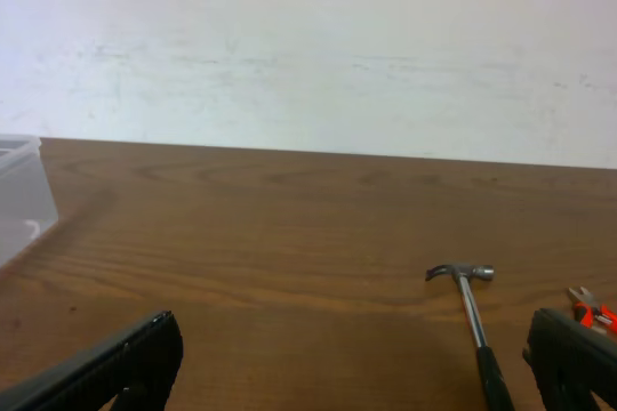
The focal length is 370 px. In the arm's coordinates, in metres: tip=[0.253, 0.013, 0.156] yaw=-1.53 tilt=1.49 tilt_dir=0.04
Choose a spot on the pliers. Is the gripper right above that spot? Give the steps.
Pliers: pixel (591, 312)
Where the gripper would land: below the picture
Gap right in the picture ≈ 0.208 m
Gap up in the picture ≈ 0.166 m
Picture right, in the arm's axes = (cos(yaw), sin(yaw)) = (cos(-1.53), sin(-1.53)) = (0.041, -0.999)
Picture up, in the arm's axes = (-sin(yaw), cos(yaw)) = (0.999, 0.041)
Move = gap right × picture right + gap up × picture up = 0.208 × (0.041, -0.999) + 0.166 × (0.999, 0.041) = (0.174, -0.201) m
Goal = tip + move = (0.253, 0.013) + (0.174, -0.201) = (0.427, -0.188) m
Distance to move = √(0.174² + (-0.201)²) = 0.266 m
Lined up (within 0.02 m)? 0.266 ≥ 0.02, so no
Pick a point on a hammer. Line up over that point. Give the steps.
Hammer: pixel (463, 272)
Where the gripper would land: below the picture
Gap right in the picture ≈ 0.111 m
Gap up in the picture ≈ 0.217 m
Picture right, in the arm's axes = (cos(yaw), sin(yaw)) = (cos(-1.53), sin(-1.53)) = (0.041, -0.999)
Picture up, in the arm's axes = (-sin(yaw), cos(yaw)) = (0.999, 0.041)
Move = gap right × picture right + gap up × picture up = 0.111 × (0.041, -0.999) + 0.217 × (0.999, 0.041) = (0.221, -0.102) m
Goal = tip + move = (0.253, 0.013) + (0.221, -0.102) = (0.474, -0.089) m
Distance to move = √(0.221² + (-0.102)²) = 0.243 m
Already lined up (within 0.02 m)? 0.243 ≥ 0.02, so no
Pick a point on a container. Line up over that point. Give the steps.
Container: pixel (22, 215)
Where the gripper would land: below the picture
Gap right in the picture ≈ -0.322 m
Gap up in the picture ≈ 0.239 m
Picture right, in the arm's axes = (cos(yaw), sin(yaw)) = (cos(-1.53), sin(-1.53)) = (0.041, -0.999)
Picture up, in the arm's axes = (-sin(yaw), cos(yaw)) = (0.999, 0.041)
Move = gap right × picture right + gap up × picture up = -0.322 × (0.041, -0.999) + 0.239 × (0.999, 0.041) = (0.226, 0.331) m
Goal = tip + move = (0.253, 0.013) + (0.226, 0.331) = (0.479, 0.344) m
Distance to move = √(0.226² + 0.331²) = 0.401 m
Already lined up (within 0.02 m)? 0.401 ≥ 0.02, so no
